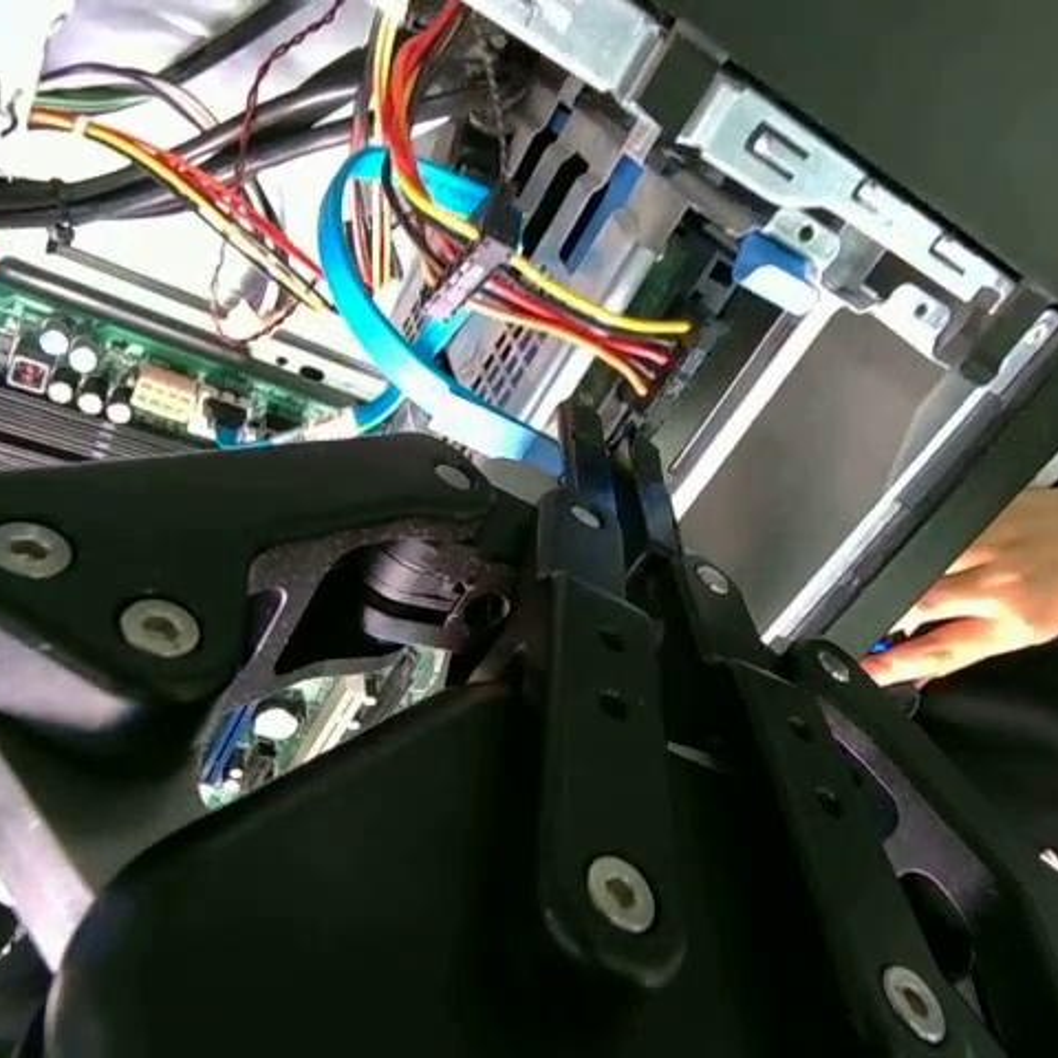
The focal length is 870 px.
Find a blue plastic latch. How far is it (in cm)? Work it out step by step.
Position in the image: (772, 270)
Edges: (740, 252), (818, 297)
Span in the image = √((818 - 740)² + (297 - 252)²) = 90 px
True span ≈ 1.8 cm
Depth = focal length × true span / span in the image = 870 × 1.8 / 90 = 17.4 cm
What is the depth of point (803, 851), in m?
0.077
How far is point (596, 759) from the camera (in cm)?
7.6
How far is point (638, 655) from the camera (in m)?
0.092
